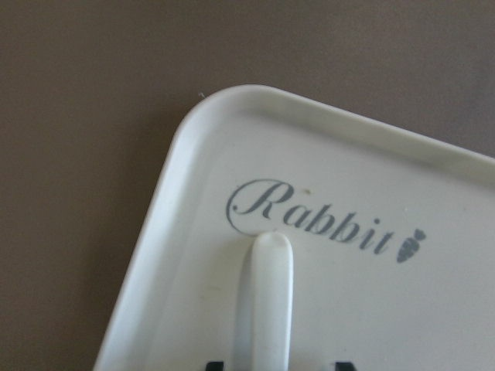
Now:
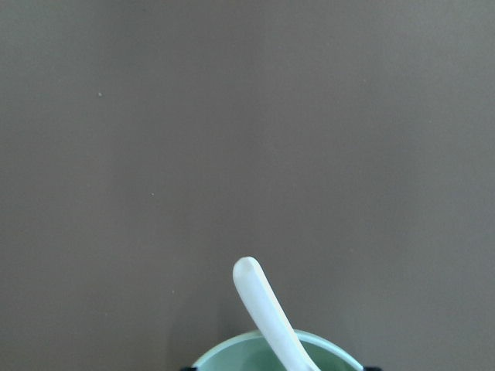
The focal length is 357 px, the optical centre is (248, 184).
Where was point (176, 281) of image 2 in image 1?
out of view
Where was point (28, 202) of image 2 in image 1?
out of view
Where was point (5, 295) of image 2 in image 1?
out of view
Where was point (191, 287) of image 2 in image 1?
out of view
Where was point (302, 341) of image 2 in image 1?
out of view
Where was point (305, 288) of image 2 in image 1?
out of view
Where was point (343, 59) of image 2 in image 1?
out of view
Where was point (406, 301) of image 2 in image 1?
out of view
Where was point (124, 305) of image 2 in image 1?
out of view
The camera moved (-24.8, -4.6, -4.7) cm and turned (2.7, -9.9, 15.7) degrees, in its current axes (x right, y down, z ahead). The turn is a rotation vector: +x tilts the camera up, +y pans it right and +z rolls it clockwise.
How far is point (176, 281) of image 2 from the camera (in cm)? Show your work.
Match in image 1: out of view, so can't triangulate
Depth ≈ 26.9 cm
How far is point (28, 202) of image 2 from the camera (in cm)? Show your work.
Match in image 1: out of view, so can't triangulate
Depth ≈ 30.0 cm
